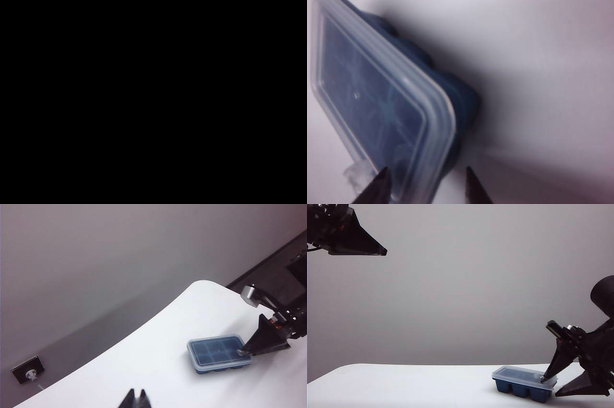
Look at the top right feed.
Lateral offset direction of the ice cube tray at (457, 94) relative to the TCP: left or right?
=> right
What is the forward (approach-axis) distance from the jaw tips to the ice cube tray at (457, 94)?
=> ~1.7 centimeters
